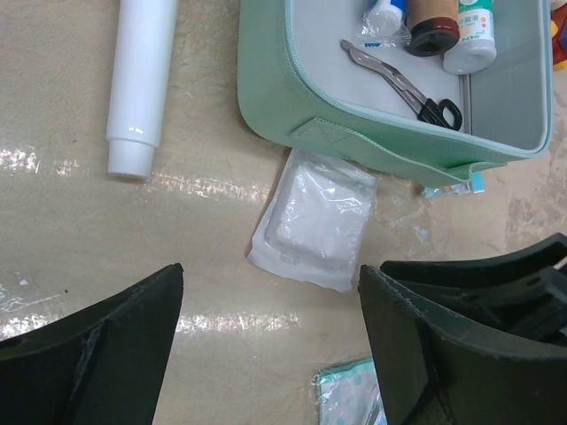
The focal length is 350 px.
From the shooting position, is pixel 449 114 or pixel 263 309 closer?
pixel 263 309

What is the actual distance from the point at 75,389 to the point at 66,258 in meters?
0.170

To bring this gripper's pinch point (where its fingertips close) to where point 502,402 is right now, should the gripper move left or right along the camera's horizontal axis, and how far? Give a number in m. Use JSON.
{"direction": "right", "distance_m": 0.042}

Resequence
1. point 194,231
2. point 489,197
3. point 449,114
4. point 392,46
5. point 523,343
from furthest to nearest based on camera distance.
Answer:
1. point 489,197
2. point 449,114
3. point 392,46
4. point 194,231
5. point 523,343

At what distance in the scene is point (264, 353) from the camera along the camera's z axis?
0.270 metres

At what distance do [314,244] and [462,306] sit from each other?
0.120 meters

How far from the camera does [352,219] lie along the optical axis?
0.953ft

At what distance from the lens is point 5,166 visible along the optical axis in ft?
0.658

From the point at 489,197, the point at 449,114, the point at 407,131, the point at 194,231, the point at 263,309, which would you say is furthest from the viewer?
the point at 489,197

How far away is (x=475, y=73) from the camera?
349mm

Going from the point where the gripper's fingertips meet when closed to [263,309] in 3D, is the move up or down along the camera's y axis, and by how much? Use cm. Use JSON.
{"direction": "down", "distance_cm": 4.9}

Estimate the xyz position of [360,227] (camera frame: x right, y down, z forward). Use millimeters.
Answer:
(61, 11, 296)

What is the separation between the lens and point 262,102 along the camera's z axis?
8.65 inches

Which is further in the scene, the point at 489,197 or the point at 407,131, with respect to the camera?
the point at 489,197

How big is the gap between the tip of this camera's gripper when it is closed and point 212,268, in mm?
117

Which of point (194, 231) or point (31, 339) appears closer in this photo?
point (31, 339)

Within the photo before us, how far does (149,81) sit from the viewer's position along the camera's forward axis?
20.9 centimetres

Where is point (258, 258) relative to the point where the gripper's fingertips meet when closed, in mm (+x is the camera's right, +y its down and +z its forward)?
(-16, 9, 120)

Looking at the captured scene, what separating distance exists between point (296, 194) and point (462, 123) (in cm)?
20.8

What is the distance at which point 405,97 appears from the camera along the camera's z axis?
32.0 cm

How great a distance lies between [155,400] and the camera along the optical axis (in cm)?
11.6

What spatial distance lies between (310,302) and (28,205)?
20.9 centimetres

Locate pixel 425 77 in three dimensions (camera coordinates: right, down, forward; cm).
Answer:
(13.3, -13.5, 33.5)

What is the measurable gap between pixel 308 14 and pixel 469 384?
11.56 inches

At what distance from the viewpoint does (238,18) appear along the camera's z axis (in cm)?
26.6

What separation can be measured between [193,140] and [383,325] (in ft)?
0.628

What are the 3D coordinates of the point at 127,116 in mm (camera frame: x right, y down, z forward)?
(-96, -59, 204)
